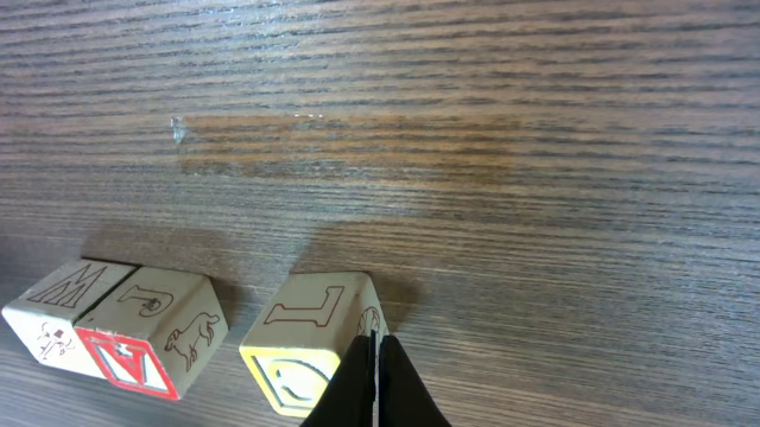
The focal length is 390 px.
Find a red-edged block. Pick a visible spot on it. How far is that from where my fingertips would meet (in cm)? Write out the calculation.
Where the fingertips would meet: pixel (375, 353), depth ~ 9.5 cm
Red-edged block: pixel (156, 338), depth ~ 11.3 cm
Ahead = object depth - fingertip depth = 11.3 - 9.5 = 1.8 cm
Right of the fingertips ~ -6.5 cm
Down from the fingertips ~ 0.3 cm
Total distance = sqrt(ahead**2 + right**2 + down**2) = sqrt(1.8**2 + (-6.5)**2 + 0.3**2) = 6.8 cm
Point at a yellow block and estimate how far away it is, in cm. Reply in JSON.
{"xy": [303, 345], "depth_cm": 9.4}
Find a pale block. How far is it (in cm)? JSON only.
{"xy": [54, 313], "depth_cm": 12.1}
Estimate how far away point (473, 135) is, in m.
0.087
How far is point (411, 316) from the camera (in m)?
0.120
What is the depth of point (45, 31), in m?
0.100
